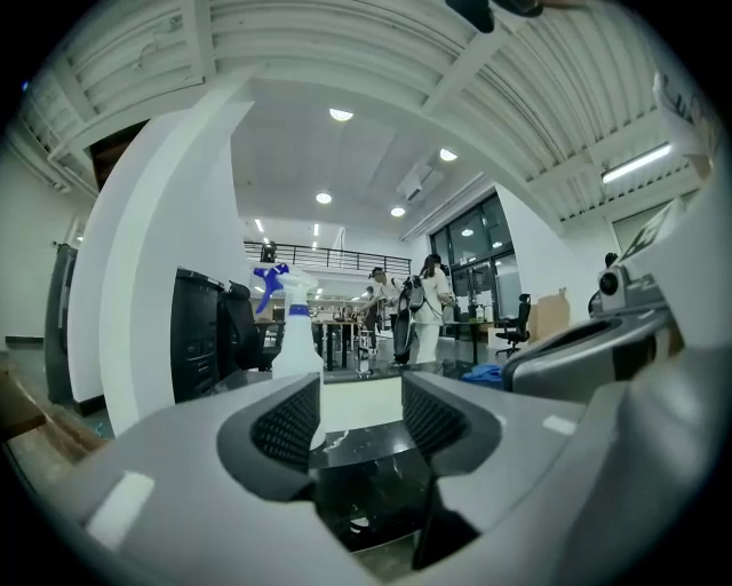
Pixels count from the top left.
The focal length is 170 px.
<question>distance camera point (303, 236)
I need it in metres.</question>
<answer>I'd say 7.197 metres.</answer>
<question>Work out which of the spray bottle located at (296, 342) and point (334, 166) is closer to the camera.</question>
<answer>Should be the spray bottle located at (296, 342).</answer>
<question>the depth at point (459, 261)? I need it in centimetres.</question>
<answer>Around 533.4 centimetres.</answer>
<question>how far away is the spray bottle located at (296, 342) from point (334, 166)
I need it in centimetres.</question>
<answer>I'd say 569.7 centimetres.</answer>
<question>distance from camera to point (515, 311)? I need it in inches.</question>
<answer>Point (515, 311) sits about 138.6 inches away.</answer>
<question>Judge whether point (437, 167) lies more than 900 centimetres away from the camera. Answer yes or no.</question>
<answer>no</answer>
